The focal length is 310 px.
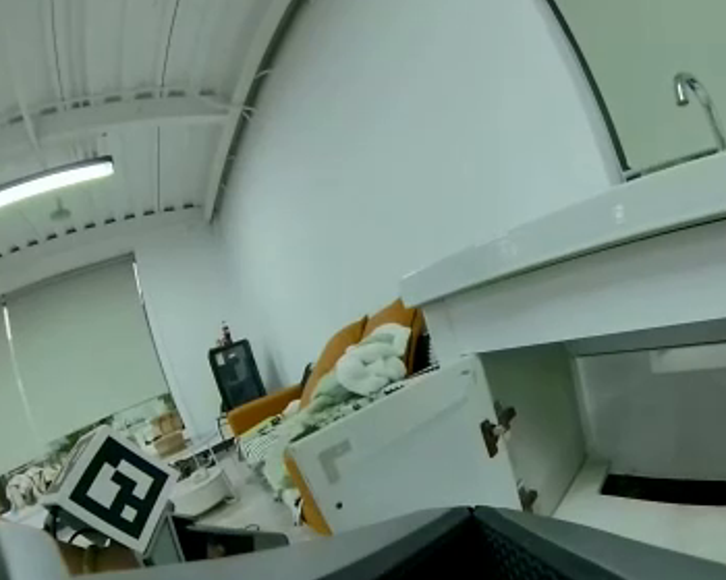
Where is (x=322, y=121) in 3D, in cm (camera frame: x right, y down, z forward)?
(-24.4, -87.5, 165.4)

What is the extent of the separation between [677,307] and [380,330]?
0.927m

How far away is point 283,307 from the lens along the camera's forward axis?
2606 millimetres

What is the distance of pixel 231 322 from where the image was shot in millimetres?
4070

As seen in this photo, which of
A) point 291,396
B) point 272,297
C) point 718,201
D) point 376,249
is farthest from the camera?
point 272,297

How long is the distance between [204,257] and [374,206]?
3.482 m

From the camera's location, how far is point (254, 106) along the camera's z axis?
257.9cm

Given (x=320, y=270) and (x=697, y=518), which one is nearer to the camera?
(x=697, y=518)

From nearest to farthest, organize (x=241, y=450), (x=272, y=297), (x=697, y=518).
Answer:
(x=697, y=518), (x=241, y=450), (x=272, y=297)

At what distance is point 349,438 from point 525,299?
26.3cm

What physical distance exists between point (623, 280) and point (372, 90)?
4.422ft

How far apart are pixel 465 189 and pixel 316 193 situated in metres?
1.048

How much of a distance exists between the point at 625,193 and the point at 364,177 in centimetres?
128.4

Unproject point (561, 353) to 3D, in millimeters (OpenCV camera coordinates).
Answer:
(474, 143, 641)

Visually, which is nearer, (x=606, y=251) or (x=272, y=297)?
(x=606, y=251)

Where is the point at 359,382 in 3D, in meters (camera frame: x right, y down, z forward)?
(-0.015, 0.243, 0.828)

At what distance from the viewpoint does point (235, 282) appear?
155.13 inches

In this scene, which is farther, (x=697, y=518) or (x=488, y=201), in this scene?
(x=488, y=201)

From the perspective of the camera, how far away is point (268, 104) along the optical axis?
2.294 meters

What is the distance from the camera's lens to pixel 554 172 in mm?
701

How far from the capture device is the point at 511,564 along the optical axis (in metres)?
0.059

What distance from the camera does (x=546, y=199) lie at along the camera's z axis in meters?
0.732

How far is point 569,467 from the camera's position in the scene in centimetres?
55.5
